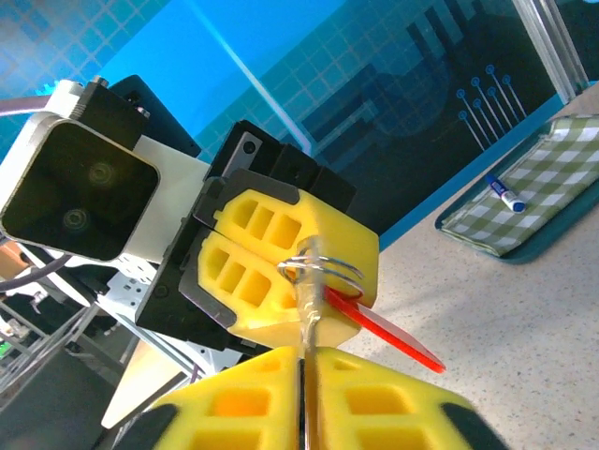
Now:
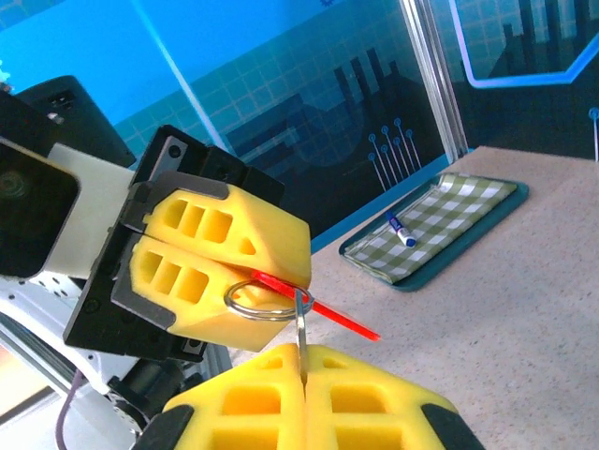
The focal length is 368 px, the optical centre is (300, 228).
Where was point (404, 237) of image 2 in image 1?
[510, 201]
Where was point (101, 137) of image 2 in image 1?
moved
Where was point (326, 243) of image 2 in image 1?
[419, 218]
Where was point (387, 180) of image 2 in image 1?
[485, 138]
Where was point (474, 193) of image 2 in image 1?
[597, 137]
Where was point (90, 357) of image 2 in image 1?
[202, 352]
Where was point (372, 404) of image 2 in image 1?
on the gripper
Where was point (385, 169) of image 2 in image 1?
[480, 126]
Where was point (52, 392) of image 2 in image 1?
[186, 376]
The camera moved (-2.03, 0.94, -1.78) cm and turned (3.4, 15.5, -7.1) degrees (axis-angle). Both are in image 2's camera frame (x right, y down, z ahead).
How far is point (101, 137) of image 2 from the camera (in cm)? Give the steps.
Same point in image 1: it moved, so can't triangulate
Estimated depth: about 20.6 cm
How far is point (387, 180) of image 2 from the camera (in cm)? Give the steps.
Same point in image 1: (485, 138)
Lens distortion: small
Corrected for the turn = (485, 138) rotated by (-3.4, -15.5, 7.1) degrees = (379, 183)
Disparity in x = 379 - 387 = -8 px, too small to triangulate
Estimated depth: about 88.7 cm
